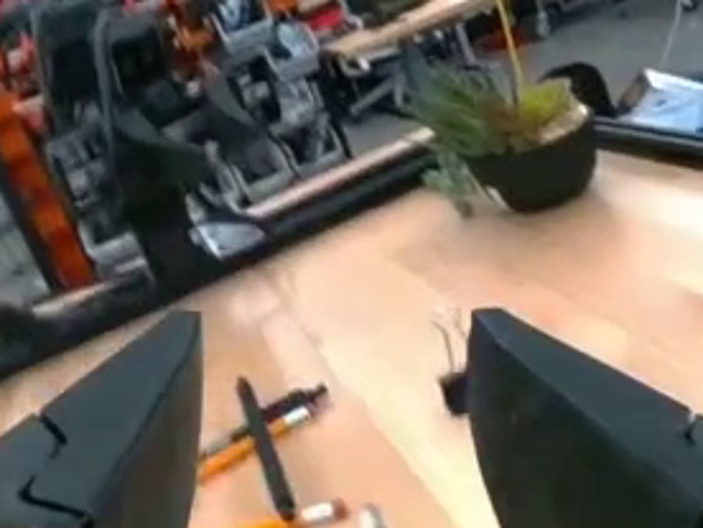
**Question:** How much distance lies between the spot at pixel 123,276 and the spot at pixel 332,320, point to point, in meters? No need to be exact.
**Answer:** 0.30m.

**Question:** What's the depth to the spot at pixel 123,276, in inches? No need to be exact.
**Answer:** 32in.

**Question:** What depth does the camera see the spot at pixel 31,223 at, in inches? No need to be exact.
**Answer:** 101in.

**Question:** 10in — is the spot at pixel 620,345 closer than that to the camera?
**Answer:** No.

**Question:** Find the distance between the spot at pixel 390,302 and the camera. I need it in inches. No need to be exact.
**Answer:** 23in.

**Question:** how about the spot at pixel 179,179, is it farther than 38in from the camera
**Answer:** No.

